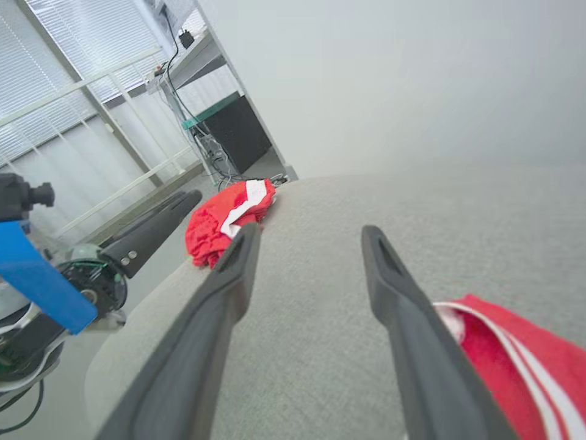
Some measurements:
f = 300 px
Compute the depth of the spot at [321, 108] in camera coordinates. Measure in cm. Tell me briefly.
I'd estimate 84.0 centimeters.
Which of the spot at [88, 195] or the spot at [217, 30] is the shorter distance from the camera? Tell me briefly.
The spot at [217, 30] is in front.
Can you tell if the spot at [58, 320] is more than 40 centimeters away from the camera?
no
